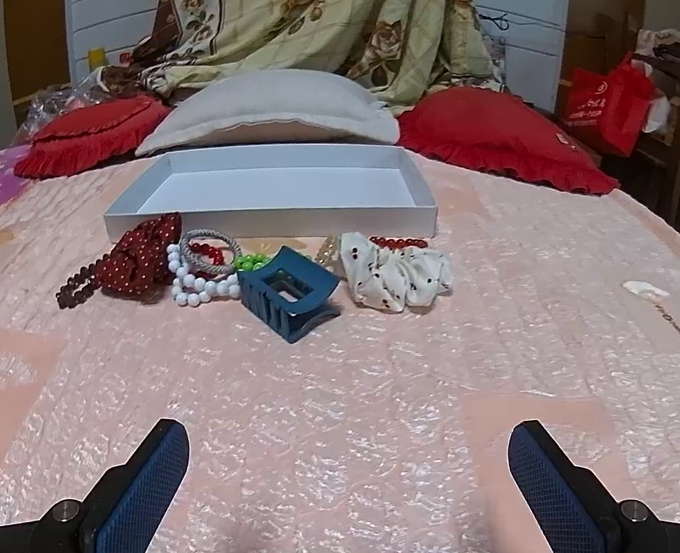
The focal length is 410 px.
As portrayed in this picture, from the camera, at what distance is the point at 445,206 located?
452 millimetres

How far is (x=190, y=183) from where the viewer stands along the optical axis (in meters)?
0.503

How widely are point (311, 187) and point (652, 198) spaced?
1.059 meters

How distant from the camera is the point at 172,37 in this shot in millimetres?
1005

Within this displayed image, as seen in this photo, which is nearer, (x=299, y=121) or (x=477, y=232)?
(x=477, y=232)

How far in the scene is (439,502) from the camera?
169 mm

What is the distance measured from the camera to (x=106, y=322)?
0.273 metres

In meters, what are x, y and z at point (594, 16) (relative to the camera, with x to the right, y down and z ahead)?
(0.883, -0.945, 1.003)

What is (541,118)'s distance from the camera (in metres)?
0.611

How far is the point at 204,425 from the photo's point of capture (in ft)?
0.669

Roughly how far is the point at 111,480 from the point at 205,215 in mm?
316

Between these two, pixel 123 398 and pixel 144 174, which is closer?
pixel 123 398

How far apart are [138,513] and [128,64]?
1.399 metres

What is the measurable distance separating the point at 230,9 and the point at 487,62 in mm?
786

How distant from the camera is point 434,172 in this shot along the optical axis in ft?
1.790

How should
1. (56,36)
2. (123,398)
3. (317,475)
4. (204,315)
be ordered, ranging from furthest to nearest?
(56,36), (204,315), (123,398), (317,475)

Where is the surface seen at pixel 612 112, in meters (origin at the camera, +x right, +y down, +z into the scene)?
(0.793, -0.505, 0.929)

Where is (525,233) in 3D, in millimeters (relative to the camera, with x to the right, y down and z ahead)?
(202, -49, 408)

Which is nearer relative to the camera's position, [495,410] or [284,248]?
[495,410]

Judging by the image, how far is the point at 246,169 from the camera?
1.776ft

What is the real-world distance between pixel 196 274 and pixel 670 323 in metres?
0.425

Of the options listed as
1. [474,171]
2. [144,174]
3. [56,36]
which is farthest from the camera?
[56,36]

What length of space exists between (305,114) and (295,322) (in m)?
0.425
